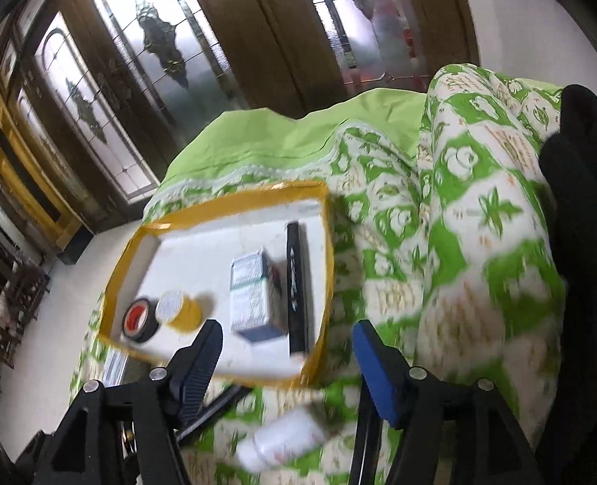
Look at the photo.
the point at x=379, y=113 distance from viewpoint = 35 centimeters
the point at x=453, y=115 camera range = 12 centimeters
d_depth(the point at x=456, y=96, the point at x=434, y=383) = 6 centimeters
measured depth of the point at x=181, y=375 = 7 centimeters
